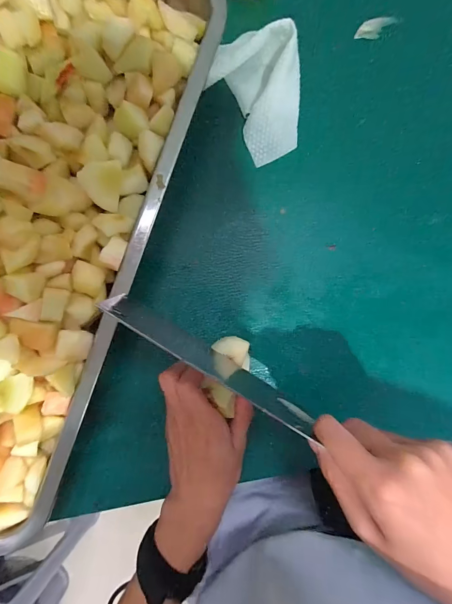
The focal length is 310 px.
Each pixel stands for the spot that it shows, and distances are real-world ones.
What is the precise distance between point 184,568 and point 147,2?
456mm

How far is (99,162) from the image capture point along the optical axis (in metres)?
0.23

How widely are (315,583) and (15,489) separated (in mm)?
234

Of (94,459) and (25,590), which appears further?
(25,590)

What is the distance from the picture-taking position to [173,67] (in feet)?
0.84

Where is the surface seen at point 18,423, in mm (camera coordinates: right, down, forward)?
(-160, 94, 241)

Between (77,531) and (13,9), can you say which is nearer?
(13,9)

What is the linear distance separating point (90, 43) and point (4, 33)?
0.06m

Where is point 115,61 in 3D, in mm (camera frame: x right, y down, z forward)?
(-87, -190, 247)

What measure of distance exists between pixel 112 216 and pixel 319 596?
30.1 centimetres

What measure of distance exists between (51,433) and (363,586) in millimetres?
249

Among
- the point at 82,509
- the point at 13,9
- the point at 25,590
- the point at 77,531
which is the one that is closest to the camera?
the point at 13,9

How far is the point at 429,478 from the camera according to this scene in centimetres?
16.4

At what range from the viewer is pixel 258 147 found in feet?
0.96

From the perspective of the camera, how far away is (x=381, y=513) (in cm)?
16.4

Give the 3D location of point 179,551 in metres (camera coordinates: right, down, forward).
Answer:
(-0.038, 0.204, 0.256)

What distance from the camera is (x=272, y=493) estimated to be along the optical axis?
1.158 feet

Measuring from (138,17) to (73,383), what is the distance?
0.30m

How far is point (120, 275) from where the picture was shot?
0.25m

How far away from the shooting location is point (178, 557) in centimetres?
25.5

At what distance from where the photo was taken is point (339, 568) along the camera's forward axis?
0.21m

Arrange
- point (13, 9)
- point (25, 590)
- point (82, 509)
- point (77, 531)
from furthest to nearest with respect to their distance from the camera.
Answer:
point (77, 531) → point (25, 590) → point (82, 509) → point (13, 9)

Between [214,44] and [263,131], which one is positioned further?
[263,131]
